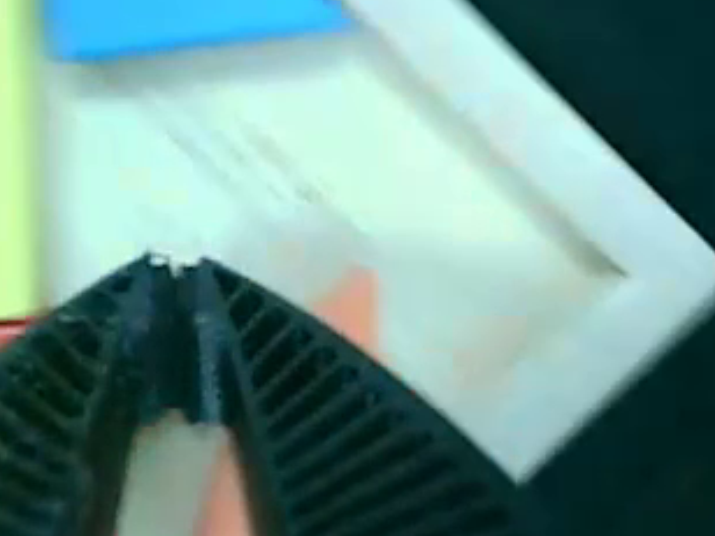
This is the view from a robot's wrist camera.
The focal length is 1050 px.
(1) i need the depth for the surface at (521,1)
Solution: 13.5 cm.
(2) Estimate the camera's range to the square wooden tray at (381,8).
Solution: 13.1 cm.
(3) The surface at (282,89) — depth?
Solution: 13.3 cm.
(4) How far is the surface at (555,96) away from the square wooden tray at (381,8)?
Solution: 2.5 cm.
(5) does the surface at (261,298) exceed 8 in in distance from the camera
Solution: No.
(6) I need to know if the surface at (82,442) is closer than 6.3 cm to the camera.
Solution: No.
